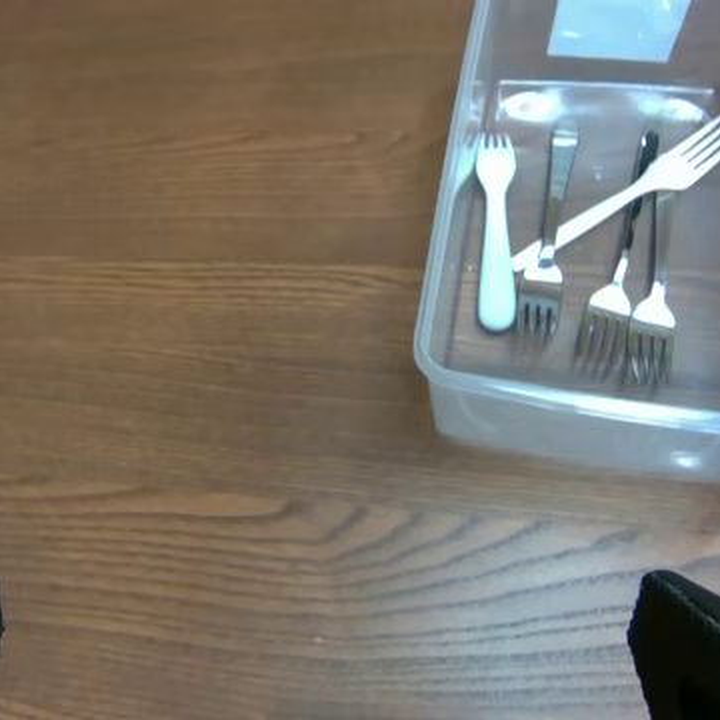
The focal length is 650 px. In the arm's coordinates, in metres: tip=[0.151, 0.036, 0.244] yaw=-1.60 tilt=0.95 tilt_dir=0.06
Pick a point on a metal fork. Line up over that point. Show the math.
Metal fork: pixel (543, 279)
Spot straight below the gripper: (380, 671)
Error right in the picture ~ 0.110 m
Error up in the picture ~ 0.222 m
Picture right, in the arm's axes = (cos(yaw), sin(yaw)) = (cos(-1.60), sin(-1.60)) = (-0.029, -1.000)
Picture up, in the arm's axes = (-sin(yaw), cos(yaw)) = (1.000, -0.029)
Move = error right * picture right + error up * picture up = 0.110 * (-0.029, -1.000) + 0.222 * (1.000, -0.029) = (0.219, -0.116) m
Target = tip + move = (0.151, 0.036) + (0.219, -0.116) = (0.370, -0.080) m
Distance to move = sqrt(0.219**2 + (-0.116)**2) = 0.248 m
Lined up before moving (within 0.02 m)? 0.248 >= 0.02, so no
